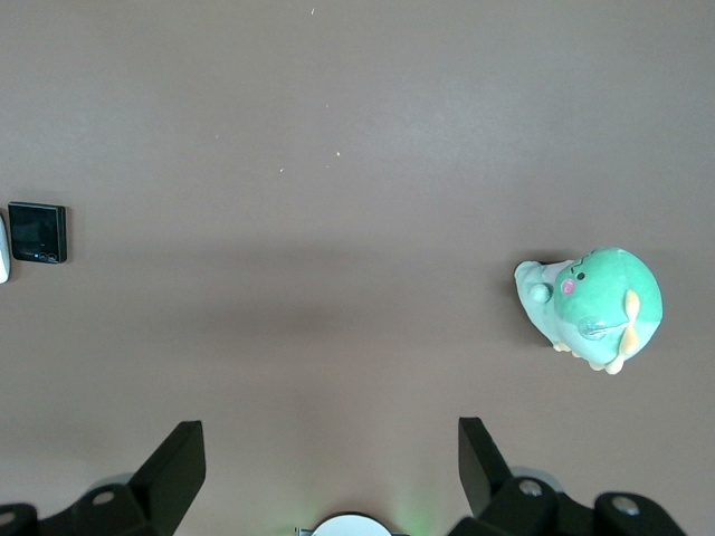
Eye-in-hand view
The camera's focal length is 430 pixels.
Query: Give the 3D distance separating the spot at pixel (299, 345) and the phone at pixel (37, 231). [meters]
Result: 0.408 meters
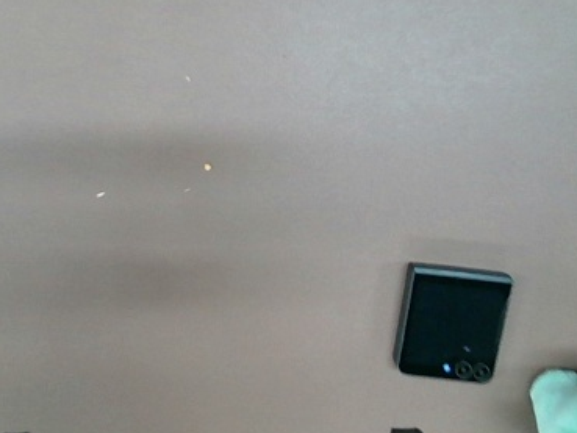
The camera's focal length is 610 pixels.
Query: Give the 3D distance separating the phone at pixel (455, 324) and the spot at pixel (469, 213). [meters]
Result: 0.081 meters
